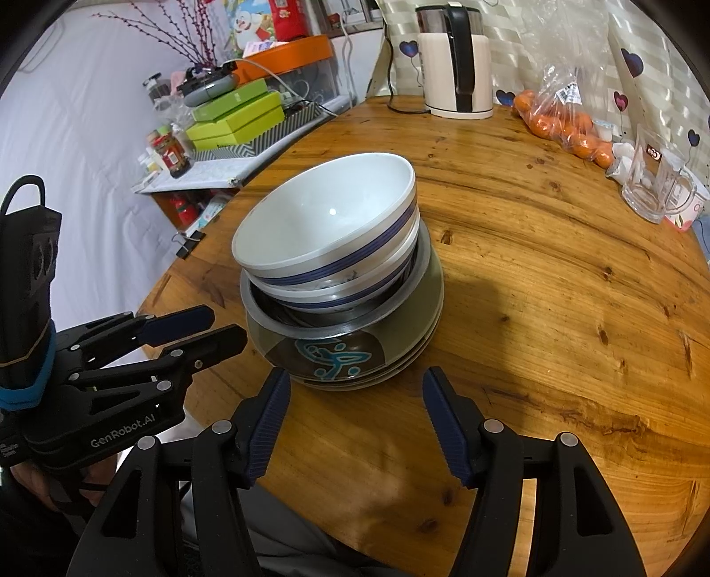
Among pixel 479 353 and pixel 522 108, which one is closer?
pixel 479 353

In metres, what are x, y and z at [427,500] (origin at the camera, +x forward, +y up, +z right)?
(0.130, -0.122, 0.045)

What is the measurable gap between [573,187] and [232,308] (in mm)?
435

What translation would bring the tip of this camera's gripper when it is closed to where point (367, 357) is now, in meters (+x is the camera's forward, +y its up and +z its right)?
(0.030, 0.004, 0.007)

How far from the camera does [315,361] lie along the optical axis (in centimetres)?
16.5

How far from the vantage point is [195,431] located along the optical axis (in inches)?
7.43

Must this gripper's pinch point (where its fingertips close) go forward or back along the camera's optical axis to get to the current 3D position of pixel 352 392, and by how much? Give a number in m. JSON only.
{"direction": "forward", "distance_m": 0.054}

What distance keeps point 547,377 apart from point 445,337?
84 mm

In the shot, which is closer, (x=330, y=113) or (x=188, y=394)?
(x=188, y=394)

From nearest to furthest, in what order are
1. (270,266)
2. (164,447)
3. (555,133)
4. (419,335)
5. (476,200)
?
(164,447)
(270,266)
(419,335)
(476,200)
(555,133)

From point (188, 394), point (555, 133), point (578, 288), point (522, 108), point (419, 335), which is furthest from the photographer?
point (522, 108)

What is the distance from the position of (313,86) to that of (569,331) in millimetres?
788

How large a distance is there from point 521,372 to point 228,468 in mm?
181

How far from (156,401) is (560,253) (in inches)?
12.23

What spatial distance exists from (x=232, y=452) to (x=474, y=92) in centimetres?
56.6

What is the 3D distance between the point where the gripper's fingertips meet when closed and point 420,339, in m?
0.051

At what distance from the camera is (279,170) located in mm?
403

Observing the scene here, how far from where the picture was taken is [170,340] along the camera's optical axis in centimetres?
15.5

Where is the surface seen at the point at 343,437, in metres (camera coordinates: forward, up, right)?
(0.166, -0.091, -0.008)

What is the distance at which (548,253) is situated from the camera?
20.5cm

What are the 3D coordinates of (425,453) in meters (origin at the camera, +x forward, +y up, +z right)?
(0.148, -0.096, 0.045)

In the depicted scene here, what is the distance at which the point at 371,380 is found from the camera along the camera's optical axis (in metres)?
0.160

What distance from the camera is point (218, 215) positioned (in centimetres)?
37.2

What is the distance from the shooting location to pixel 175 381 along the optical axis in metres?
0.100

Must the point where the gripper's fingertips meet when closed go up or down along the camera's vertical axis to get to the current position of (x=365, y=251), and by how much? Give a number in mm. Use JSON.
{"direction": "up", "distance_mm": 58}

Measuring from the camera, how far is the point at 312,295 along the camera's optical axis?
12.9cm

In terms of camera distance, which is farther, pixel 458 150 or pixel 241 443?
pixel 458 150
